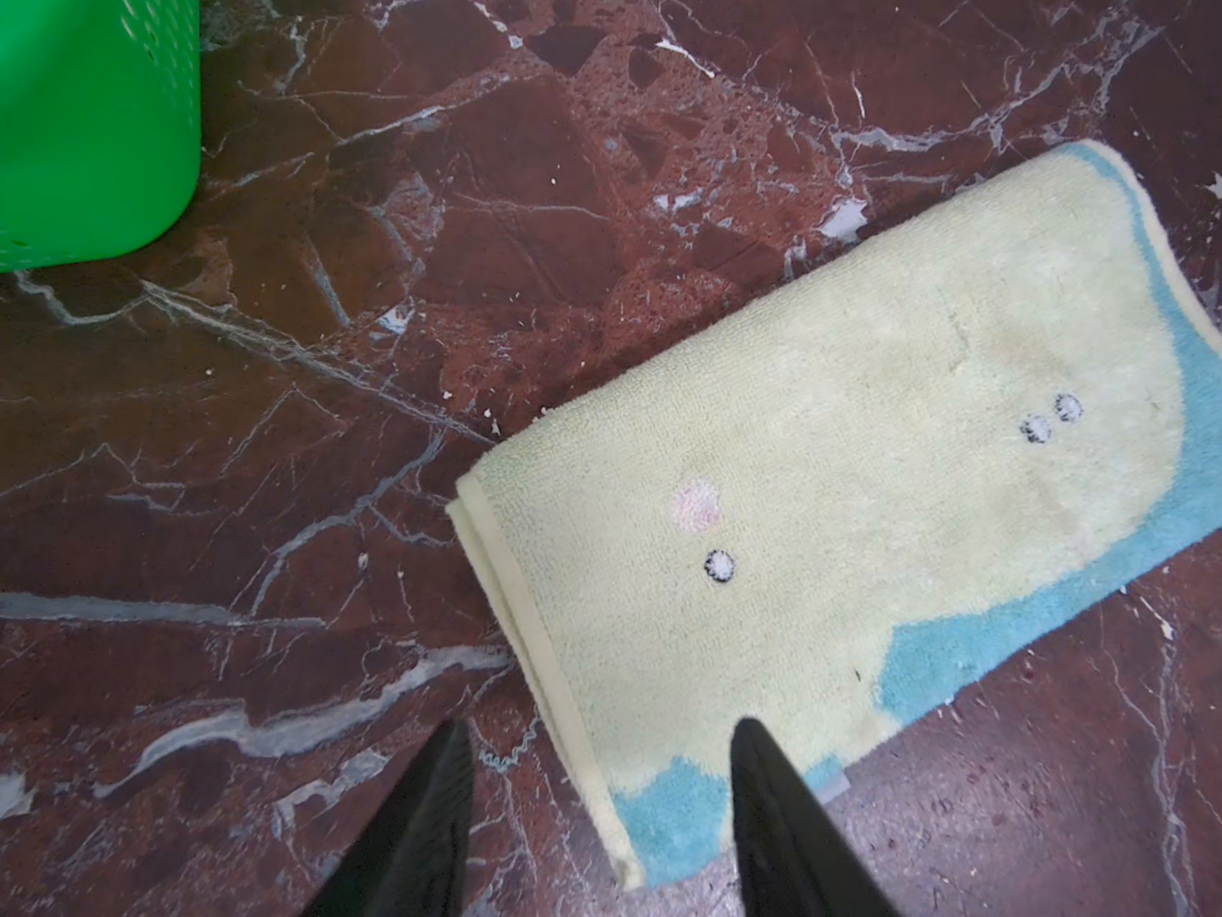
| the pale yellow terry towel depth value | 18.4 centimetres |
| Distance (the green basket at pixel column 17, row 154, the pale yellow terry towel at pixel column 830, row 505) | 24.0 centimetres |
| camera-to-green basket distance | 14.4 centimetres |
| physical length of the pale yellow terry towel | 25.5 centimetres |
